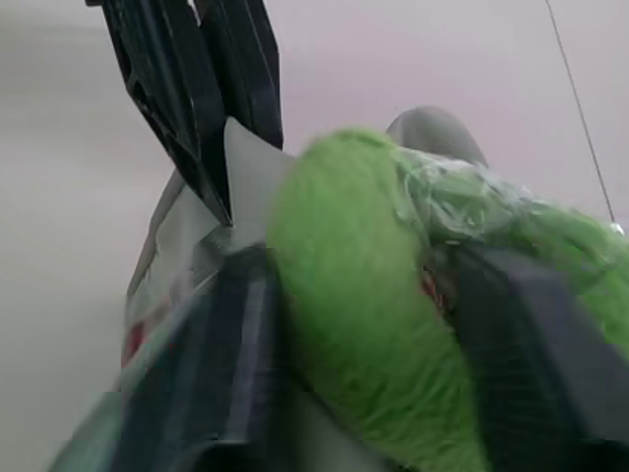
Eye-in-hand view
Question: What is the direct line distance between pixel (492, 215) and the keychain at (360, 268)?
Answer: That's roughly 23 mm.

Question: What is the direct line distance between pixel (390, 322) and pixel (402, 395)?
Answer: That's roughly 11 mm.

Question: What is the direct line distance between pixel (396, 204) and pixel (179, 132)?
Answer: That's roughly 61 mm.

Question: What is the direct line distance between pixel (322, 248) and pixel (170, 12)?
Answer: That's roughly 75 mm.

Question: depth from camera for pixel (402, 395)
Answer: About 87 mm from the camera.

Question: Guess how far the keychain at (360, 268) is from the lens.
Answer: Around 91 mm.

